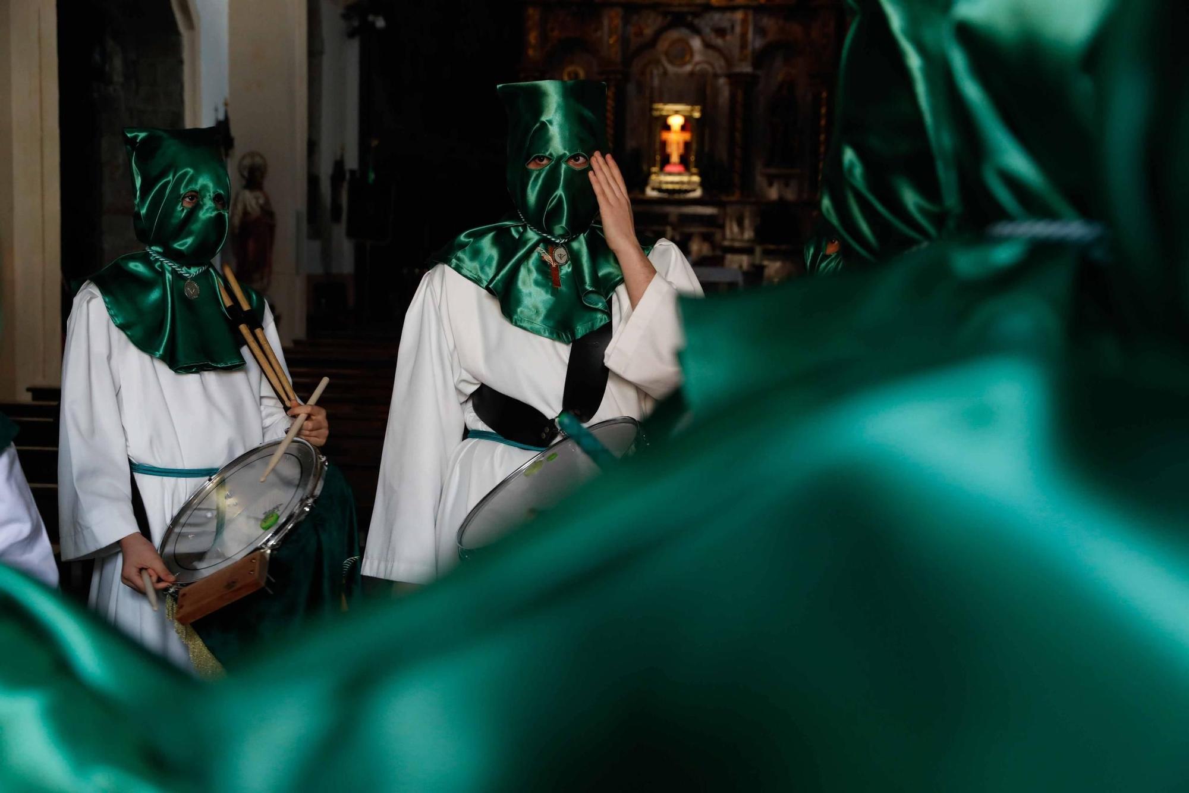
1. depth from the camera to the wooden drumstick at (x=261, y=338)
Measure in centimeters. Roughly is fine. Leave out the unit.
382
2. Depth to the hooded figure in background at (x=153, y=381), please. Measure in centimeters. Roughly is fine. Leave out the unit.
369
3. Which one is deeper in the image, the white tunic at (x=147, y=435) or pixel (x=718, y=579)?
white tunic at (x=147, y=435)
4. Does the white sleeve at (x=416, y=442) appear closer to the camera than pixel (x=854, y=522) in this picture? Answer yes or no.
No.
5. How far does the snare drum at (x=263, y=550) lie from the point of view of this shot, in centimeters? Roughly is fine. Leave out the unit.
319
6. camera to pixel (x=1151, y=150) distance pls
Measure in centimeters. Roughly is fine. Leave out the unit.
167
